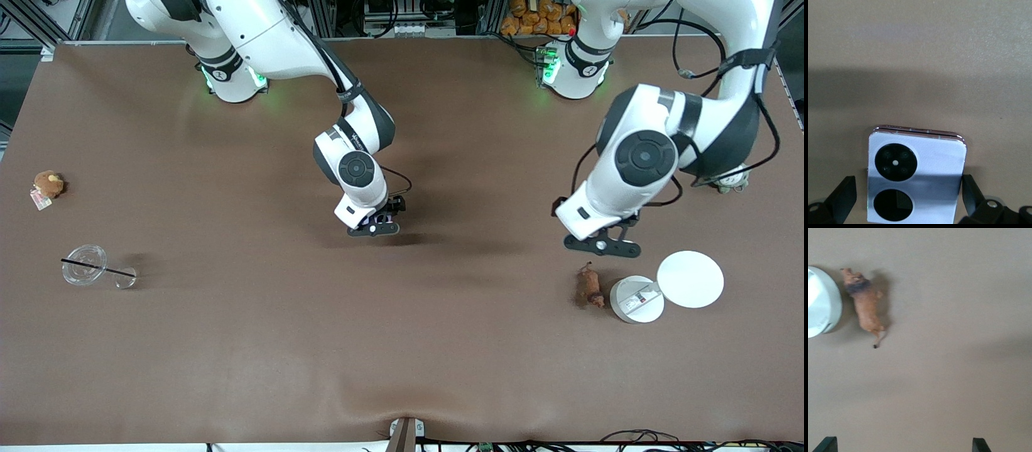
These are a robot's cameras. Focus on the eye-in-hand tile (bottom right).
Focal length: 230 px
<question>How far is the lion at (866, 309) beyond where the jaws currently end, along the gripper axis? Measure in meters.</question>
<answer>That'd be 0.183 m.</answer>
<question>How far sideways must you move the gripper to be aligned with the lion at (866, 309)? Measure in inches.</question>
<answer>2.7 in left, more or less.</answer>
